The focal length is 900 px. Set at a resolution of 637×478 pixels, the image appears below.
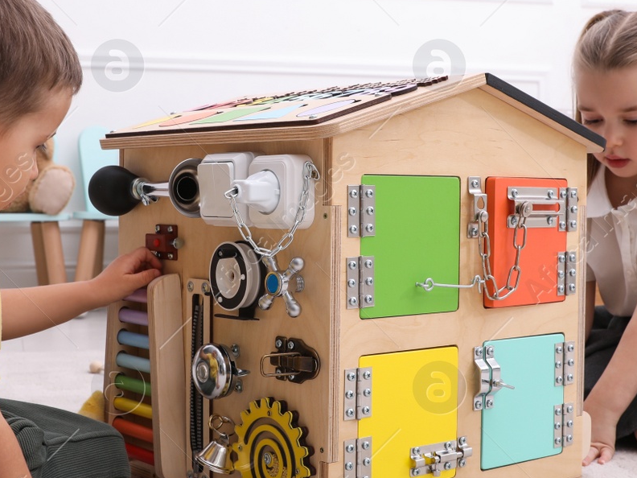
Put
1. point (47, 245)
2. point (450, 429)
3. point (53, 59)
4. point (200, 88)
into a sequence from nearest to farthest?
1. point (53, 59)
2. point (450, 429)
3. point (47, 245)
4. point (200, 88)

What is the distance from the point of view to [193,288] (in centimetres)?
93

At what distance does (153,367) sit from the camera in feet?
3.04

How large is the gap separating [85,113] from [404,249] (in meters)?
1.83

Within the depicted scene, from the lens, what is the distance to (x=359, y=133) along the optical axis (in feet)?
2.63

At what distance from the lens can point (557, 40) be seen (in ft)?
9.66

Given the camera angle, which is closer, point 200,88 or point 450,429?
point 450,429

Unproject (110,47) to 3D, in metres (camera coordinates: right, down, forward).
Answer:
(-0.58, -0.54, 2.49)

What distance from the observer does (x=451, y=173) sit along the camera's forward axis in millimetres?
887

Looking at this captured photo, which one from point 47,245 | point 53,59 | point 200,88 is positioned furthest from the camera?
point 200,88

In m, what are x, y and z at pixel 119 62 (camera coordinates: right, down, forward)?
(-0.56, -0.50, 2.49)

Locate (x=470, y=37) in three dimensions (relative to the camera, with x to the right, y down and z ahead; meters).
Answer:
(0.48, -0.64, 2.85)

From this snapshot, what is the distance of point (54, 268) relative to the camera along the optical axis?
7.08ft

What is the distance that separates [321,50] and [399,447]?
1986 mm

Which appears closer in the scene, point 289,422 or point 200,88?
point 289,422

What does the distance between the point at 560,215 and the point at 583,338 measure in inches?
5.8

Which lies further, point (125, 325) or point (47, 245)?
point (47, 245)

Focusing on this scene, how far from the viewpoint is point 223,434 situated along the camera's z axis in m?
0.90

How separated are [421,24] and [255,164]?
210 cm

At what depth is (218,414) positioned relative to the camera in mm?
911

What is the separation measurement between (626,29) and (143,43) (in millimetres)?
1626

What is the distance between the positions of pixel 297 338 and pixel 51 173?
144cm

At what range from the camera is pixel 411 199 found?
855 mm
